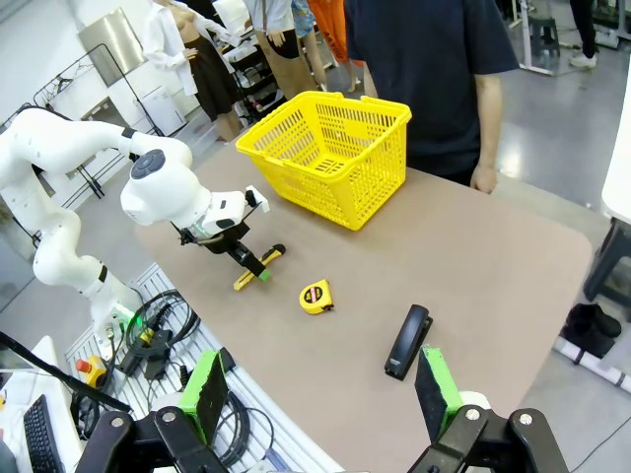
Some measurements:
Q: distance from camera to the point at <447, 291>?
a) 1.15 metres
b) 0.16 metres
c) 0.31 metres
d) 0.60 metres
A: d
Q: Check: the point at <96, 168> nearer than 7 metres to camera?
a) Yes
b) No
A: a
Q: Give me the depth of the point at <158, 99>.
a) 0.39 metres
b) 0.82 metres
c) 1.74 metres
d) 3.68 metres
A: d
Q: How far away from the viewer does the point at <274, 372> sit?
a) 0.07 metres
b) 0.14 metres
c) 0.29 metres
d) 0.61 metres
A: d
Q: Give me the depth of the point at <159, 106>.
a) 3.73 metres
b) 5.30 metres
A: a
